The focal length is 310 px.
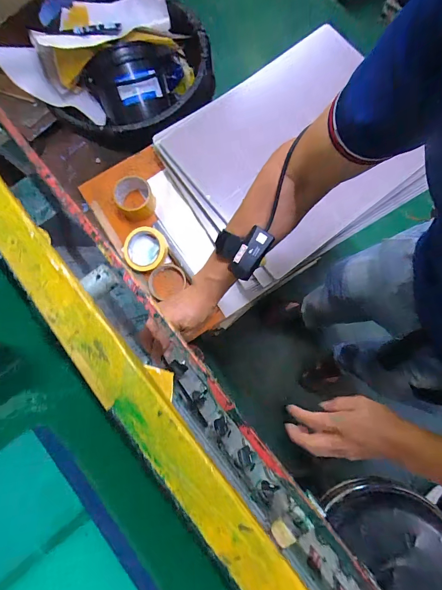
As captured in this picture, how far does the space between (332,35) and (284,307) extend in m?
0.863

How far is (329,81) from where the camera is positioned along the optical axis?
2.785 ft

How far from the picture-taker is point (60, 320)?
11.72 inches

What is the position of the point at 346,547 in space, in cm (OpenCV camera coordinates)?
(23.9, 47.9, 59.4)

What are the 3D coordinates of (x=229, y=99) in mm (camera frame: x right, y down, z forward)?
(19, -459, 734)

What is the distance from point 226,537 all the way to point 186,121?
782 mm

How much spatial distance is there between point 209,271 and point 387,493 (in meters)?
0.594

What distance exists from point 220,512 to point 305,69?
93.2 centimetres

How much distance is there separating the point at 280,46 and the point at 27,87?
1637mm

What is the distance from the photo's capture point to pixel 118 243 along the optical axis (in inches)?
30.26

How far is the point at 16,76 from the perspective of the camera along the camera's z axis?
0.858 metres

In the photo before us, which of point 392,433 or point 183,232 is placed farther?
point 183,232

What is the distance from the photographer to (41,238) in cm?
32.4

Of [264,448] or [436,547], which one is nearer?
[264,448]

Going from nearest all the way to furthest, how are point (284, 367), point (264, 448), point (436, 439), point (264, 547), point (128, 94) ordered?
1. point (264, 547)
2. point (264, 448)
3. point (436, 439)
4. point (128, 94)
5. point (284, 367)

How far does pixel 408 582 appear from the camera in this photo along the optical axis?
58.0 centimetres

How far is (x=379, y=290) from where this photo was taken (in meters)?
0.603

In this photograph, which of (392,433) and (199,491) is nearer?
(199,491)

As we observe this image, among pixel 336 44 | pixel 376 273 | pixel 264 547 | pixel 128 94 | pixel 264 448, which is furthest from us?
pixel 128 94

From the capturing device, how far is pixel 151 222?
0.735 metres

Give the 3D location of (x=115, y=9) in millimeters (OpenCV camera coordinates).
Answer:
(-325, -882, 968)

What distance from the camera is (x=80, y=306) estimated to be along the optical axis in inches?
11.76

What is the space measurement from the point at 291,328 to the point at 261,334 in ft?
0.422
